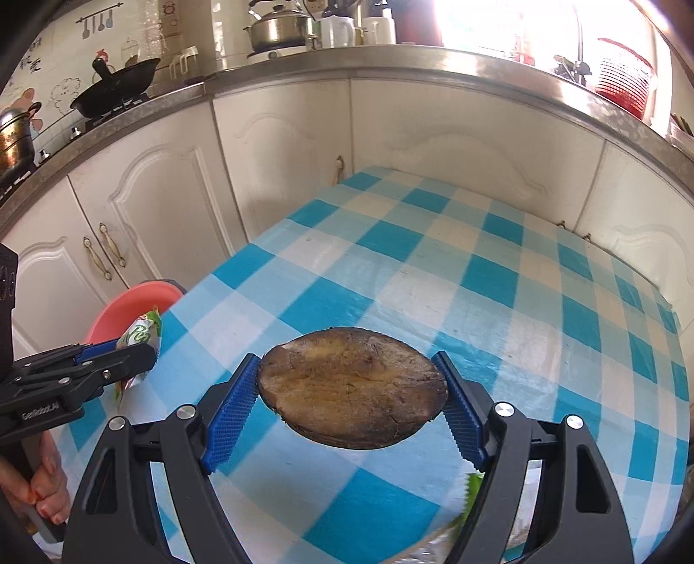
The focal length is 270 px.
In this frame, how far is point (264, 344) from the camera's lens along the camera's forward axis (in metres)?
0.19

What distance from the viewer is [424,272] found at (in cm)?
23.9

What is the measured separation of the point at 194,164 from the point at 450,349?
716 millimetres

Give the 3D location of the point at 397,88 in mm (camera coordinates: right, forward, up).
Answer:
(73, 316, 300)

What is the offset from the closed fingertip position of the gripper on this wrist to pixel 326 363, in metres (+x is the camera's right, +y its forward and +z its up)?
(-0.010, -0.022, 0.005)

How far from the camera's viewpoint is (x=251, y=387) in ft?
0.33

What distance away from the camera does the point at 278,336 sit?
19.3cm

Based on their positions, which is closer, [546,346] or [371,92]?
[546,346]

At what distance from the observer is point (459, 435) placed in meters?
0.08

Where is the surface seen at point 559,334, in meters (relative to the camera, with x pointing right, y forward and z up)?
(0.187, 0.181, -0.042)

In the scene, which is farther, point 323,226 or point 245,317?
point 323,226

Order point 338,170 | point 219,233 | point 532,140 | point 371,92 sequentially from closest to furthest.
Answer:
point 532,140, point 371,92, point 338,170, point 219,233

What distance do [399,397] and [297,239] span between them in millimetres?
220

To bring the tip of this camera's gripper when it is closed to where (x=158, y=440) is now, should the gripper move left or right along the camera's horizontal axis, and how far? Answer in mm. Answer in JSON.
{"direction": "left", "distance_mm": 62}

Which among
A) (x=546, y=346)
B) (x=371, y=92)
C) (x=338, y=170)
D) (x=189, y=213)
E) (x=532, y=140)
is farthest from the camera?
(x=189, y=213)

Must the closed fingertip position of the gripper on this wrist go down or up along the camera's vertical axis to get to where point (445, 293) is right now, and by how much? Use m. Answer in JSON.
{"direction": "up", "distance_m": 0.031}

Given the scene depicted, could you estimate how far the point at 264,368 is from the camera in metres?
0.11

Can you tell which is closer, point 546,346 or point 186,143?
point 546,346

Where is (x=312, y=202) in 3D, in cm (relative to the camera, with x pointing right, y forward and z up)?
(-4.8, 33.8, 11.1)

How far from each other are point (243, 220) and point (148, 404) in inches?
28.42

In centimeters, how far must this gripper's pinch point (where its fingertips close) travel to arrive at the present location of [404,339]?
7.2

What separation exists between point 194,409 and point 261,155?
621mm

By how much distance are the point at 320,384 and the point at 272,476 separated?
0.267ft

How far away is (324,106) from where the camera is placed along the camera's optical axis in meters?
0.40

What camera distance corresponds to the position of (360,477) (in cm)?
12.3

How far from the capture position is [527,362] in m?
0.17

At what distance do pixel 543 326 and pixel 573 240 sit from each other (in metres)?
0.21
